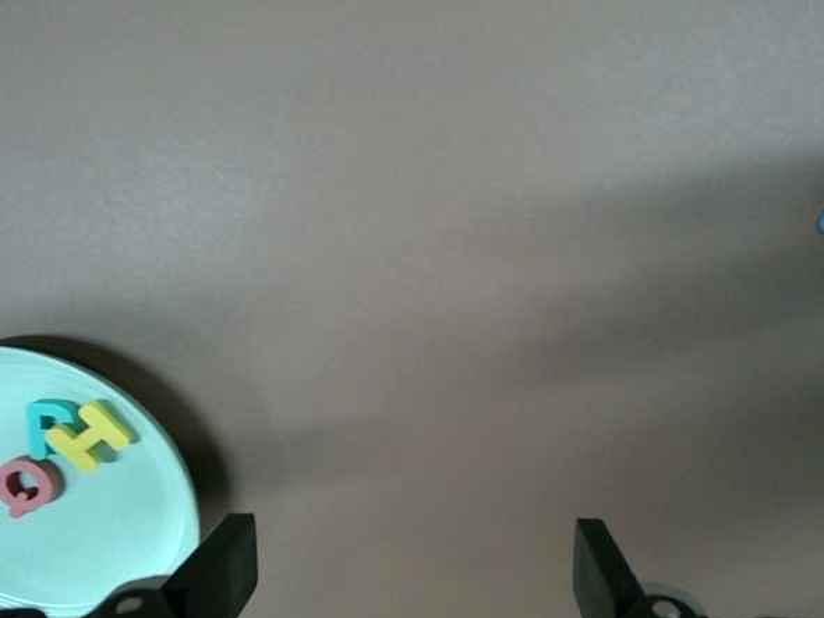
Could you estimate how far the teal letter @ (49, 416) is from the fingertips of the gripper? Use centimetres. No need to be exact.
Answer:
26
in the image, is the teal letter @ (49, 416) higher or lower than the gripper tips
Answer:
higher
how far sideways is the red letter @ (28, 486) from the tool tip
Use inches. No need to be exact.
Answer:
9 left
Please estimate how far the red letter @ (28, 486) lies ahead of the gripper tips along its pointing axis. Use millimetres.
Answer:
149
